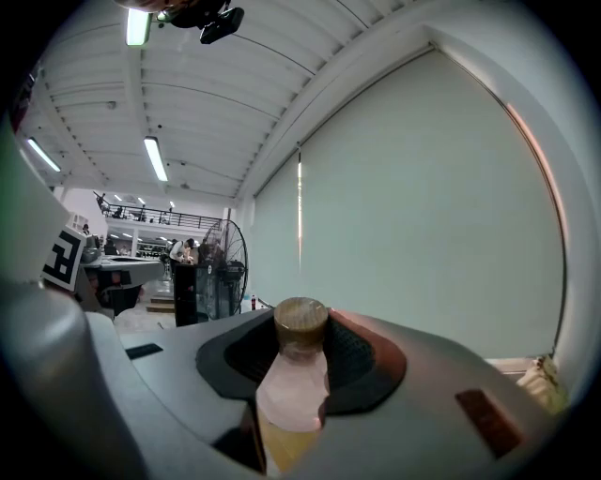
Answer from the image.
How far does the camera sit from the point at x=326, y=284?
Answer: 1.07 m
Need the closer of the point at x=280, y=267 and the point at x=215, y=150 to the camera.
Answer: the point at x=280, y=267
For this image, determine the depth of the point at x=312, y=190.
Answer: 1.36 m
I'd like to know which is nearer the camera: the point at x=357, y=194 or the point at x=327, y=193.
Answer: the point at x=357, y=194
